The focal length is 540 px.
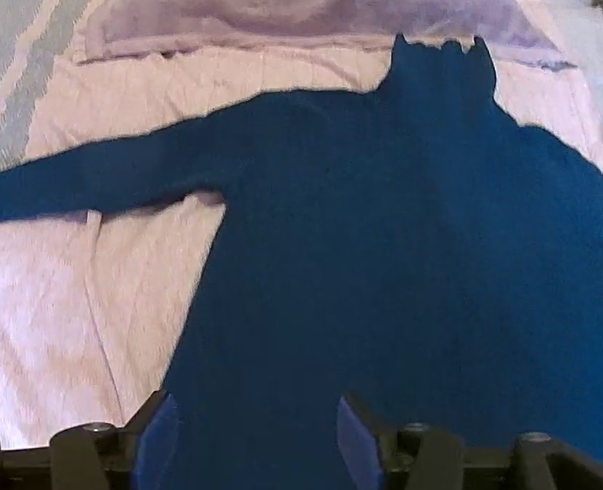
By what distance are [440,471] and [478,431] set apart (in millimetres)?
375

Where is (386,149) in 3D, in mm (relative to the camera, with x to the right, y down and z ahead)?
(98, -109, 607)

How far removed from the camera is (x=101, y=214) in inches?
22.01

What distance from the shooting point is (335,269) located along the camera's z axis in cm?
50.9

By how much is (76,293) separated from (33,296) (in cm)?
5.1

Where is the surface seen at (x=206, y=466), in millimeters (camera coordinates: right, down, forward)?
(-73, 173, 393)

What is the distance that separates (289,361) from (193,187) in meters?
0.231

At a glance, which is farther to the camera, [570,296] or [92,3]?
[92,3]

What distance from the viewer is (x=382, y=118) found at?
2.095ft

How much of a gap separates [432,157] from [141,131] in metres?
0.352

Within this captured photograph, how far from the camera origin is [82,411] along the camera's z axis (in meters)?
0.432

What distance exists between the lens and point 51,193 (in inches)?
22.32

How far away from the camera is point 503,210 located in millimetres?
556

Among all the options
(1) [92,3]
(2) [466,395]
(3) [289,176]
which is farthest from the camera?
(1) [92,3]

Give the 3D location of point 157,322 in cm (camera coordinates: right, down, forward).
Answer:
(-13.3, 7.1, 48.2)

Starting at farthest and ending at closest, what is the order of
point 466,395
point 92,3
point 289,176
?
1. point 92,3
2. point 289,176
3. point 466,395

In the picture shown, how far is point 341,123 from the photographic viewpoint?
0.634 meters

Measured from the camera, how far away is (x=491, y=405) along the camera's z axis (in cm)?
43.0

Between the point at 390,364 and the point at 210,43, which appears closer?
the point at 390,364

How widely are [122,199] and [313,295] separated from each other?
0.783 feet

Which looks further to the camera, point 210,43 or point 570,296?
point 210,43

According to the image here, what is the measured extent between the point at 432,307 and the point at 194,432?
9.45 inches

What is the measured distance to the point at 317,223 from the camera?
1.779 feet
